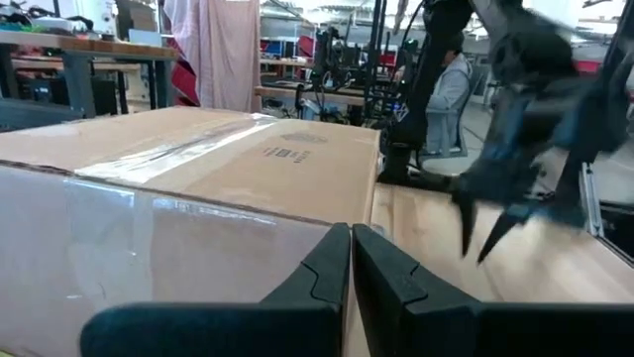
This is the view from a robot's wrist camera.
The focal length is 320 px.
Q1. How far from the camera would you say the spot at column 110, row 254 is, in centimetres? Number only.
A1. 19.6

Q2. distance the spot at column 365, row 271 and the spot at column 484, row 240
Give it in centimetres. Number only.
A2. 53.8

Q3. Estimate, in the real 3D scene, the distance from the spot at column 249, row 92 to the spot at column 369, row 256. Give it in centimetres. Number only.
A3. 366.5

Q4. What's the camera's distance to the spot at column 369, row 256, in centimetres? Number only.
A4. 7.9

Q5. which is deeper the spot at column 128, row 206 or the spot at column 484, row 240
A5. spot at column 484, row 240

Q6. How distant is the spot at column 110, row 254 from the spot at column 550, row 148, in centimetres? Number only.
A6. 39.3

